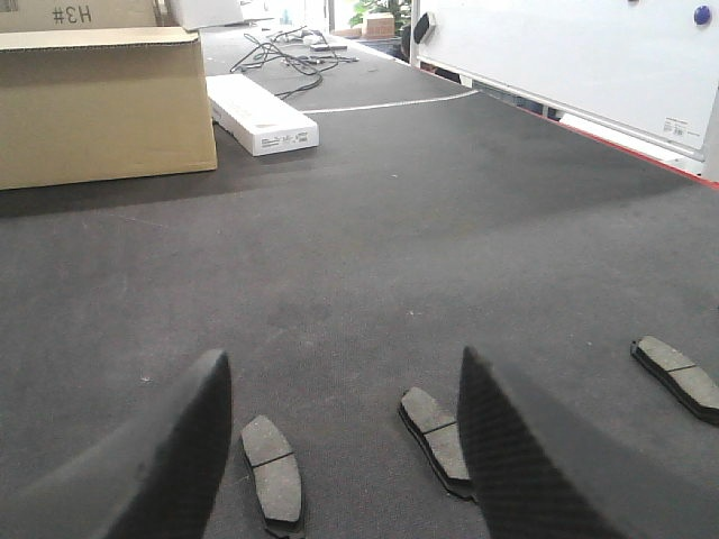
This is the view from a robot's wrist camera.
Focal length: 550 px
### Let me know the depth of the surface at (673, 305). Round it. Write numbers in words.
Sixty-two centimetres

### What distance separates the surface at (311, 183) from the camera? Round it. Write numbers in words.
Ninety-seven centimetres

### The surface at (392, 106) to the surface at (205, 417), how far? Round it. Write numbers in words.
One hundred forty-one centimetres

### Camera-wise, the surface at (664, 143) or the surface at (205, 417), which is closer?
The surface at (205, 417)

### Could you tell me how far apart the surface at (662, 103) and the surface at (664, 143) really are? Round it. Write numbers in words.
Seven centimetres

### distance camera the surface at (662, 103)
Round it. Write numbers in words.
One hundred five centimetres

